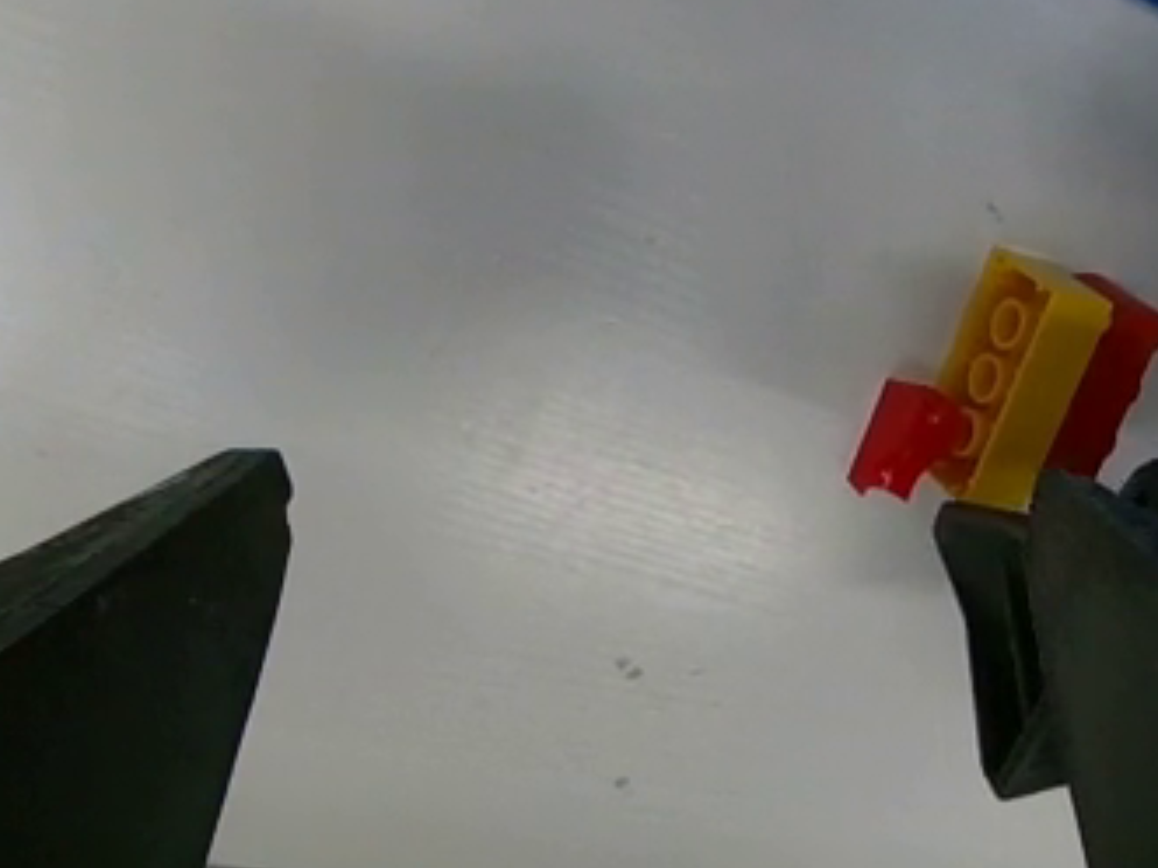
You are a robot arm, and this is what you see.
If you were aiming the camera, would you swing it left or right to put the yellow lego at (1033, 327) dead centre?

right

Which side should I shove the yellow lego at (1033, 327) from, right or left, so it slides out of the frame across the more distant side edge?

right

